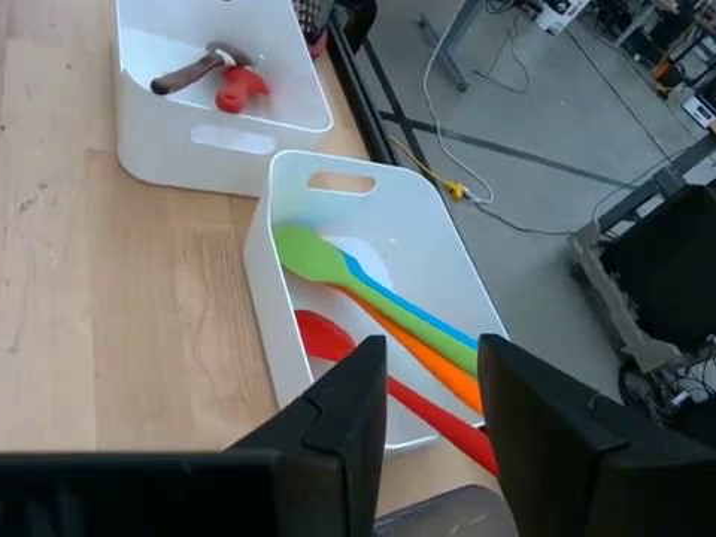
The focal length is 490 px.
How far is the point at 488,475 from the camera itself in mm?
345

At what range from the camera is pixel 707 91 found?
4.409 meters

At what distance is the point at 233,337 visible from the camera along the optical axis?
0.316m

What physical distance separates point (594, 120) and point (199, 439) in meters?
4.217

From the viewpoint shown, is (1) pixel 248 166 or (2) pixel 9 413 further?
(1) pixel 248 166

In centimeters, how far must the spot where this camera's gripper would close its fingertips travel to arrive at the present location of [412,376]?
19.9

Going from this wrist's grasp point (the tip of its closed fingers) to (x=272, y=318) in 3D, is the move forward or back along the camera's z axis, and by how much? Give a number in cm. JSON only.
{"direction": "forward", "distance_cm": 19.4}

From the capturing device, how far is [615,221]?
2.318 metres

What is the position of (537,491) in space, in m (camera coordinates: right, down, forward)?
(0.028, 0.035, 0.073)

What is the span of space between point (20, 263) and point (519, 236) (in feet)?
7.026

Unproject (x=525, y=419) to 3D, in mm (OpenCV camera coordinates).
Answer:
(27, 25, 77)

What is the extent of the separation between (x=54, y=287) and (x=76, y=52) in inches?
8.47

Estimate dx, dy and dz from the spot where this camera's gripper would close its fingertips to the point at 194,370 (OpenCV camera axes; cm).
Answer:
(-11.3, 4.1, 18.3)

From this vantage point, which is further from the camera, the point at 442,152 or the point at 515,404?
the point at 442,152

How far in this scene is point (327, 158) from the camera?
33.5 cm

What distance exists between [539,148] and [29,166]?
2.984 m

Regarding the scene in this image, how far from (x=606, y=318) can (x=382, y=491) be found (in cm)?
216.8

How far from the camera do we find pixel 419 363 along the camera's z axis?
0.300 metres

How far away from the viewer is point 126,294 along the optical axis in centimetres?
29.8

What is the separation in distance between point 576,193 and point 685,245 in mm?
966

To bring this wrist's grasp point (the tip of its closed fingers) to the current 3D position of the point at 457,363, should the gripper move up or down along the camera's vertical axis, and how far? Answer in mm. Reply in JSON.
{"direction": "down", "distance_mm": 38}

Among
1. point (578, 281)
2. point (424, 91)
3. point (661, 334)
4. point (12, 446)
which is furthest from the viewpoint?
point (424, 91)

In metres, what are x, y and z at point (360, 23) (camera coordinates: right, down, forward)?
(0.004, -0.332, 0.657)

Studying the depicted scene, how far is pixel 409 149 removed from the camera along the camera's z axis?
2.165 m

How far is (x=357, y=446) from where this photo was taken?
6.5 centimetres

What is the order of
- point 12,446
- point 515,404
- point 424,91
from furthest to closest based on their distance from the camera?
point 424,91
point 12,446
point 515,404

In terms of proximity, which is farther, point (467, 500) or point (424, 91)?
point (424, 91)
